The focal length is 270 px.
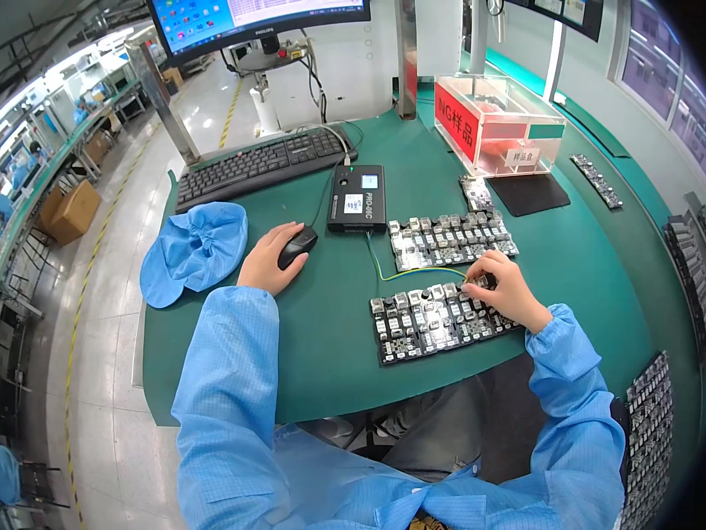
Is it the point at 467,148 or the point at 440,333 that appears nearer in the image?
the point at 440,333

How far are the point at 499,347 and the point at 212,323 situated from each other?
1.358ft

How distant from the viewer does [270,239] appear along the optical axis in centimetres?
40.8

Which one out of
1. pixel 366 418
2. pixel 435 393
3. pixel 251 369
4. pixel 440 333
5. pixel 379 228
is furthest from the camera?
pixel 366 418

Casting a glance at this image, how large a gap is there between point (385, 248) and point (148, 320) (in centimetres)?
45.8

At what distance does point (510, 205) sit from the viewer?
513 millimetres

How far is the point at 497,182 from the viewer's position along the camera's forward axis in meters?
0.55

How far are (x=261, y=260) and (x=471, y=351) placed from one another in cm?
33.7

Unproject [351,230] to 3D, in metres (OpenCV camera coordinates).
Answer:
(-0.002, -0.059, 0.465)

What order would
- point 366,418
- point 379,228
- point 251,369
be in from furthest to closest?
point 366,418
point 379,228
point 251,369

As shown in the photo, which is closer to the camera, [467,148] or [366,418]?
[467,148]

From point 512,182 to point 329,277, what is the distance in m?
0.47

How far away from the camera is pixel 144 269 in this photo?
43.1 cm

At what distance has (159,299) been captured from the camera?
0.42 meters

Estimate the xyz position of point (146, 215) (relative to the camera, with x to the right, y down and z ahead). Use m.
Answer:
(-1.618, -0.399, 1.678)

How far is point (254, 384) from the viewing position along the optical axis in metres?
0.32

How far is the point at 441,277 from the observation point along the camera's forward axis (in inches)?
16.01

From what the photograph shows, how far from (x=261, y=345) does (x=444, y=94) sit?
2.172 ft

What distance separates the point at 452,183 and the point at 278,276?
39.7 centimetres

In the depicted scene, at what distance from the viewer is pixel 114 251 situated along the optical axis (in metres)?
1.43

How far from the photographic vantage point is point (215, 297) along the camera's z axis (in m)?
0.36

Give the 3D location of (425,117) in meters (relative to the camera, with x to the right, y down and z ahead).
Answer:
(0.231, -0.445, 0.723)

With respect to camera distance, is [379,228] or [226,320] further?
[379,228]
